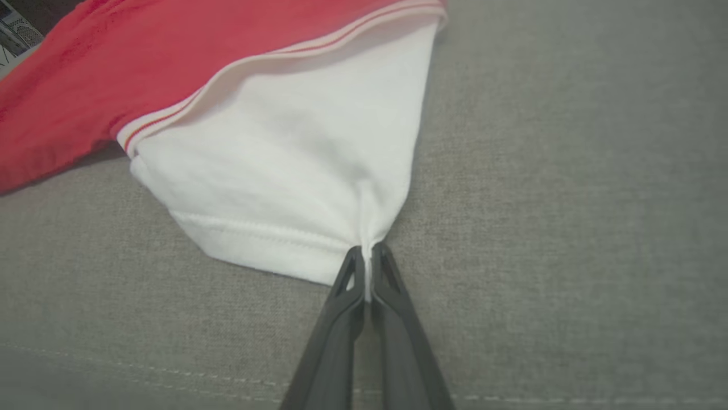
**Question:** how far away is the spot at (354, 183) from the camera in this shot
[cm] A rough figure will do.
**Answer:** 11

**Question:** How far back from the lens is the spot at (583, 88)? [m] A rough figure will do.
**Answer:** 0.10

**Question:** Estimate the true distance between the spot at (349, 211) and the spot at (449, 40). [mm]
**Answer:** 95

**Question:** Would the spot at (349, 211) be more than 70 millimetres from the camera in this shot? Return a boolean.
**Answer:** True

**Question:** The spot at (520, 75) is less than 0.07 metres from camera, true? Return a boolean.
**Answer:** False

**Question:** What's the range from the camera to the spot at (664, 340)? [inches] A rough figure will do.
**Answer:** 3

